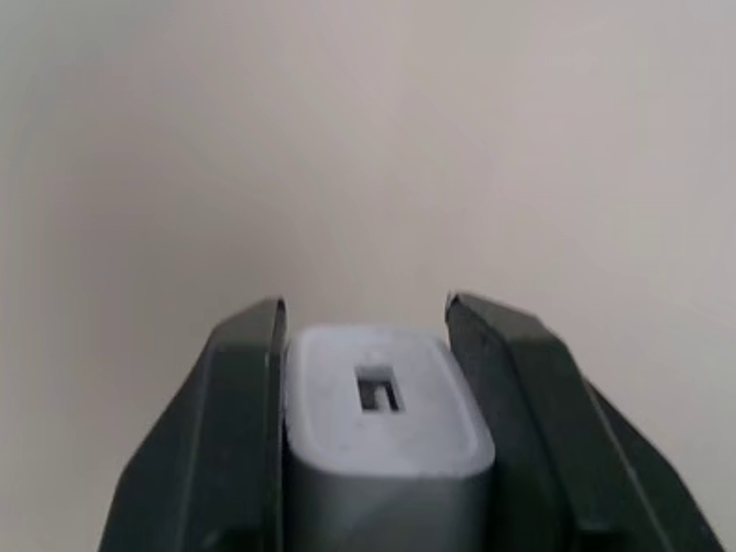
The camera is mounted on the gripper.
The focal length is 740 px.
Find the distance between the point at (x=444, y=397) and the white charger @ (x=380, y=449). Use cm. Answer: approximately 1.2 cm
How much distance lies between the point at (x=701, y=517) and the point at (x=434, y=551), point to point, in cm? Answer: approximately 2.5 cm
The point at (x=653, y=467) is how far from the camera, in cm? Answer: approximately 6.6 cm
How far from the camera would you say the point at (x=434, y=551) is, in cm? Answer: approximately 7.4 cm
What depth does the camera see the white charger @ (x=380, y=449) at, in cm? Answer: approximately 7.4 cm
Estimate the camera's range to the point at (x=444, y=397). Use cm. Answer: approximately 8.3 cm
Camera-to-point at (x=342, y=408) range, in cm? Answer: approximately 7.9 cm
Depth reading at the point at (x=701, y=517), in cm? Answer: approximately 6.5 cm
